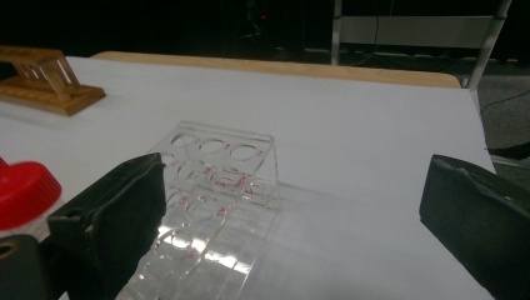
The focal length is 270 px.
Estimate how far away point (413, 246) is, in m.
0.186
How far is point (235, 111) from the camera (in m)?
0.356
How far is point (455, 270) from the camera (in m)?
0.171
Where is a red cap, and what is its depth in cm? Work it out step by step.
Location: (25, 190)
Opposite edges: (31, 161), (31, 220)
Apparent size = 220 − 161 = 59 px
Real size ≈ 1.9 cm
Distance from the camera = focal length × real size / apparent size = 270 × 1.9 / 59 = 8.7 cm
